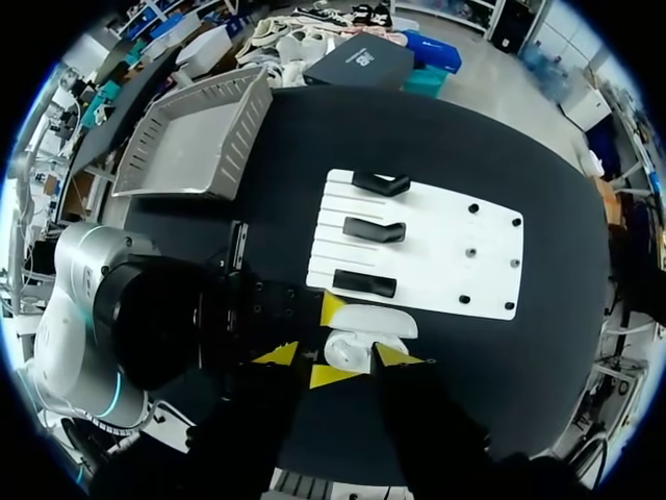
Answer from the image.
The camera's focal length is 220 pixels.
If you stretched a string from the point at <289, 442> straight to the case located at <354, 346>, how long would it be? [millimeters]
298 mm
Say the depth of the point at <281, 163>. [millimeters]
295 mm
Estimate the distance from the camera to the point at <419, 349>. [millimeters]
254 mm
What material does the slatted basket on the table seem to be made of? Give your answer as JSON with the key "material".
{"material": "plastic"}
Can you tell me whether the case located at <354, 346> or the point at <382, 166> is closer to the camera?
the case located at <354, 346>
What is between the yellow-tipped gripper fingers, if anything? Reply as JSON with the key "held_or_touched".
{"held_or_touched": "a small white rounded object with an open lid"}
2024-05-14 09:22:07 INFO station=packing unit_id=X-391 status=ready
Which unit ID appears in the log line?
The unit ID in the log line is X-391.
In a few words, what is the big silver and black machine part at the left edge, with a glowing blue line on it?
A robot arm
